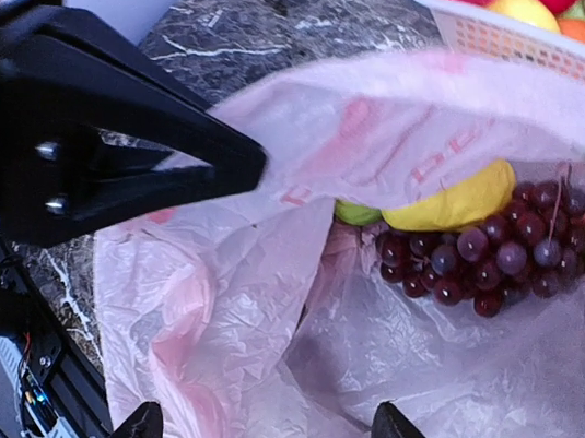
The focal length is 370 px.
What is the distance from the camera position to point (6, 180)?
8.2cm

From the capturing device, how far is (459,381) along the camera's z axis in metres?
0.235

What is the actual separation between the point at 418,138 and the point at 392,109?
2.0 cm

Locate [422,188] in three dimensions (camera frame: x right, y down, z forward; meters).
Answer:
(0.053, -0.013, 0.147)

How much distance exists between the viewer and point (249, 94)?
0.330ft

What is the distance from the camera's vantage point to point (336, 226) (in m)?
0.302

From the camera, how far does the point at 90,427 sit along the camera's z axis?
0.309 meters

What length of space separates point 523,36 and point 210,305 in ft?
0.916

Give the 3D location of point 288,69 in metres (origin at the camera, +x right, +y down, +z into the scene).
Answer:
(-0.003, -0.169, 0.402)

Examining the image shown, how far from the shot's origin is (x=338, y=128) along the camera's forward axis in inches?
4.34

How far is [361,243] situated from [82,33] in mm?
250

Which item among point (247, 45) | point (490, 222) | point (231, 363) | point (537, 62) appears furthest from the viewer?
point (247, 45)

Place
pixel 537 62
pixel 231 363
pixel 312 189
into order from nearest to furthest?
pixel 312 189 < pixel 231 363 < pixel 537 62

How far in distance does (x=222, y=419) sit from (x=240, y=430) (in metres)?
0.016

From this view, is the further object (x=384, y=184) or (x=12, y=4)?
(x=384, y=184)

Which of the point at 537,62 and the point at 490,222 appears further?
the point at 537,62

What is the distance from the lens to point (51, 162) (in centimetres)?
8.5

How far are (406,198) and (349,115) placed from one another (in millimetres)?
58

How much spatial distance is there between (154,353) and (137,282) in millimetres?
38

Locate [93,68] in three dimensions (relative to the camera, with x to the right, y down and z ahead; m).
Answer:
(-0.049, -0.038, 0.079)

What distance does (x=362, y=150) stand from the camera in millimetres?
122

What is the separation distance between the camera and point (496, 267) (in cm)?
21.1

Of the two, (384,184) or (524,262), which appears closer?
(384,184)
